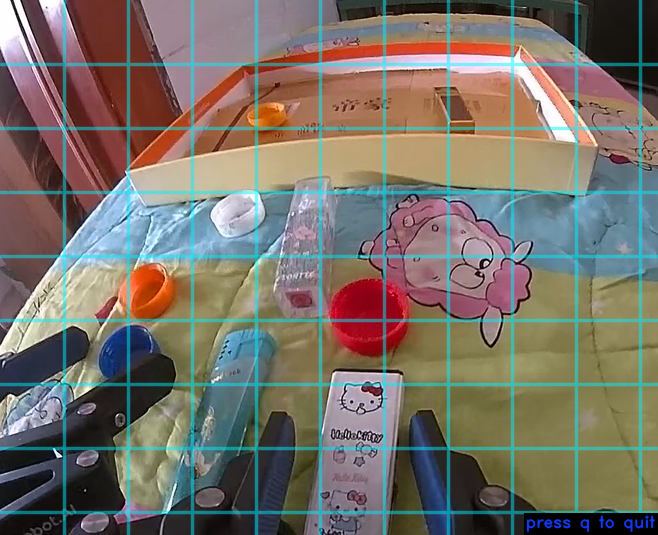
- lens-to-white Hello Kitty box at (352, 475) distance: 10 cm
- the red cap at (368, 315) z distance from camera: 15 cm
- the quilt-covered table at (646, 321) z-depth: 13 cm
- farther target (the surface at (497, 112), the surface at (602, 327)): the surface at (497, 112)
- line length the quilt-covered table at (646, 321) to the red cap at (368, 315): 12 cm
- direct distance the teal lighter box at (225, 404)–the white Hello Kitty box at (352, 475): 5 cm
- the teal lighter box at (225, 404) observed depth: 13 cm
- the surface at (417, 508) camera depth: 10 cm
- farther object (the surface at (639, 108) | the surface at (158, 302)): the surface at (639, 108)
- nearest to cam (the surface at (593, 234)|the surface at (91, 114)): the surface at (593, 234)
